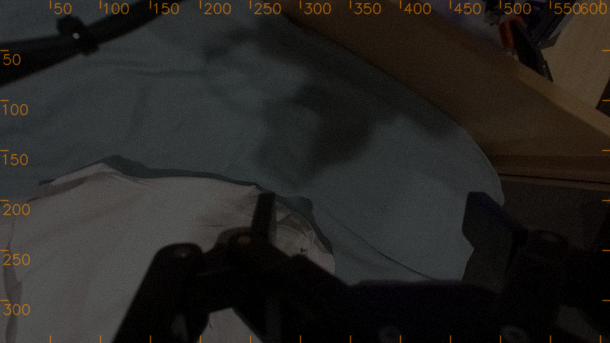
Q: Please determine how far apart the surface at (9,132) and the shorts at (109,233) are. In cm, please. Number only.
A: 18.3
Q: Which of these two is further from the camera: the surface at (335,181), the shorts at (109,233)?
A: surface at (335,181)
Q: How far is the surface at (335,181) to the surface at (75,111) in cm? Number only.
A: 35.6
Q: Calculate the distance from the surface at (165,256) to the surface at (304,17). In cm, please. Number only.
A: 43.3
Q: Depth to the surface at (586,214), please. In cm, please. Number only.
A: 156.0
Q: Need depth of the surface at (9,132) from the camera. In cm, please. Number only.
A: 43.6
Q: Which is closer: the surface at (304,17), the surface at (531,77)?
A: surface at (531,77)
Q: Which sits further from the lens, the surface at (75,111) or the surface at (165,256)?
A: surface at (75,111)
